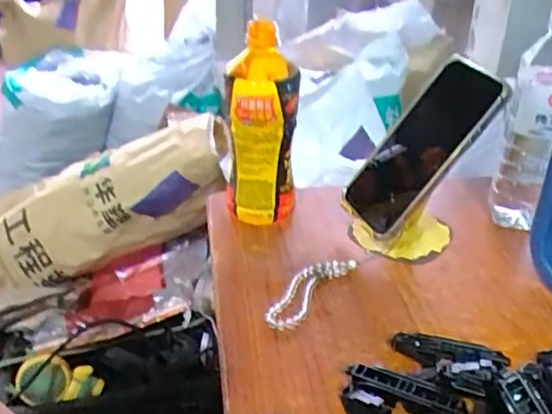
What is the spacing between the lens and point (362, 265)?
0.528 metres

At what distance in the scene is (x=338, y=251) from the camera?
0.547m

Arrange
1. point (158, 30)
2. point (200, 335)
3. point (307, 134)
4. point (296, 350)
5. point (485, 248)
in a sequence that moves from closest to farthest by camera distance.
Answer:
point (296, 350)
point (485, 248)
point (200, 335)
point (307, 134)
point (158, 30)

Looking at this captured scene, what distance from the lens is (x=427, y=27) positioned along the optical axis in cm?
153.9

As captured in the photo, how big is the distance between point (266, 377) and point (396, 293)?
0.147m

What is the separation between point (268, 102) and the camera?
514 millimetres

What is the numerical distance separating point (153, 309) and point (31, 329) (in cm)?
18.1

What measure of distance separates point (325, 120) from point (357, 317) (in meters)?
0.582

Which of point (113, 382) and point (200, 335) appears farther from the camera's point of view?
point (200, 335)

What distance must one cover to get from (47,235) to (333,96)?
54.3 centimetres

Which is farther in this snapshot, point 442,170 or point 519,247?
point 519,247

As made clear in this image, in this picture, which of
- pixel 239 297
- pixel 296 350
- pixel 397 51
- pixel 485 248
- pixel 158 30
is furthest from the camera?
pixel 158 30

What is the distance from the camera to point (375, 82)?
1098 millimetres

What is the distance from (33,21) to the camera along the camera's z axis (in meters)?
1.586

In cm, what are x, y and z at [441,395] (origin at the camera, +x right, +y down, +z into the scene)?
(10.8, 12.2, 38.1)

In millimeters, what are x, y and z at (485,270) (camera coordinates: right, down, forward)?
(187, 57, 524)

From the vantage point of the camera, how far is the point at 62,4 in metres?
1.565

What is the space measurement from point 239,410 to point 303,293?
129 millimetres

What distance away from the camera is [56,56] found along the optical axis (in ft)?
4.750

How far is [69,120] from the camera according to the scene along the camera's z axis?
131.4 cm

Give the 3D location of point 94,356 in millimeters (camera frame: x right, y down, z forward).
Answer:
(-261, 215, 843)

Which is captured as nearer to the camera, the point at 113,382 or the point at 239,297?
the point at 239,297

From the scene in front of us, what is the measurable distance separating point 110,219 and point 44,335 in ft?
0.612
